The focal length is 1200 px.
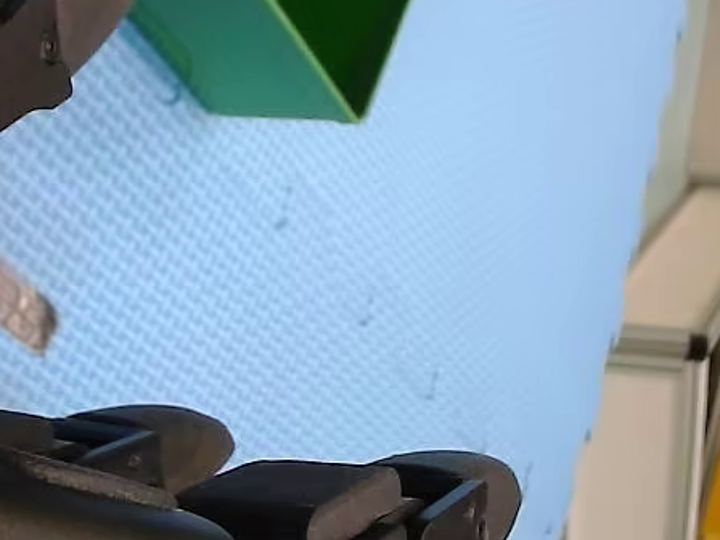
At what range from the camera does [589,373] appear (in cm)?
55.1

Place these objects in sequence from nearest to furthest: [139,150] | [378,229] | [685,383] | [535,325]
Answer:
[139,150] → [378,229] → [535,325] → [685,383]

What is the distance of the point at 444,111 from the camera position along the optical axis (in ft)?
1.301

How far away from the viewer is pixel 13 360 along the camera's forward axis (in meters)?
0.241

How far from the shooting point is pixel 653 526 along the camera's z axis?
129.8cm

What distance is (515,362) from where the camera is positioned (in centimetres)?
47.0

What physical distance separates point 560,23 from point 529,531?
0.224 meters

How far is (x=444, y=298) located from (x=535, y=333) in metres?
0.089

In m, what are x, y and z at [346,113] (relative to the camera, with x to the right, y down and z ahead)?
(-0.003, -0.036, 0.266)

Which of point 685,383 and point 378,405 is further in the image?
point 685,383

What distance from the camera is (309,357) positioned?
34.0 centimetres

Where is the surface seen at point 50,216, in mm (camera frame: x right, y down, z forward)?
(-66, -11, 247)

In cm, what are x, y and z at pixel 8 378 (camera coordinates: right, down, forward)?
(-7.5, 2.4, 24.1)

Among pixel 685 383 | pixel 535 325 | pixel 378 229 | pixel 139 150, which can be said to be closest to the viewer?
pixel 139 150

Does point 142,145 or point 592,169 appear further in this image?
point 592,169

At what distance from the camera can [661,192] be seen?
1751 mm

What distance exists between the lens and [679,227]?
1634mm

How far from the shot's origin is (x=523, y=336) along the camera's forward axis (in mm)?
473

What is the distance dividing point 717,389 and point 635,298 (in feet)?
0.530

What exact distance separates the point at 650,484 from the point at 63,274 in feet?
3.754

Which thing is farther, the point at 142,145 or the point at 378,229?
the point at 378,229

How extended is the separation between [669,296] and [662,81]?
848mm

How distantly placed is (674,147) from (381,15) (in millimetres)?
1616
